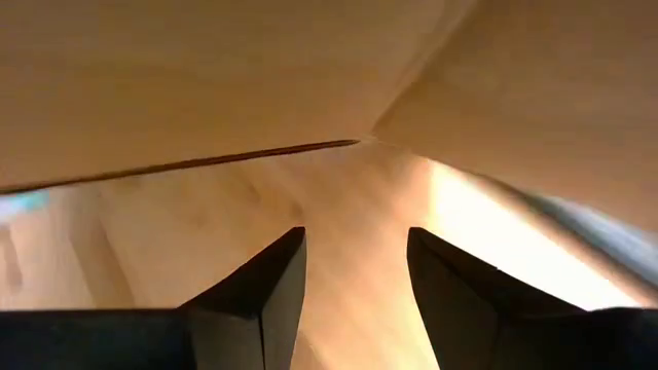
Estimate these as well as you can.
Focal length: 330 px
[request] does the spot at pixel (433,274) exceed 20 centimeters in distance from the camera
[reply] No
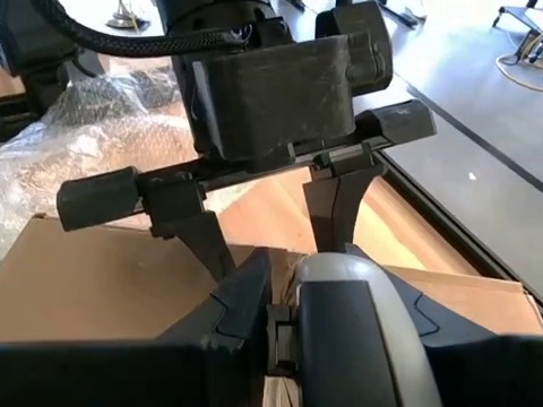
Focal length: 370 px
[request] does the spot at pixel (523,189) exceed 100 centimeters in distance from the camera
[reply] Yes
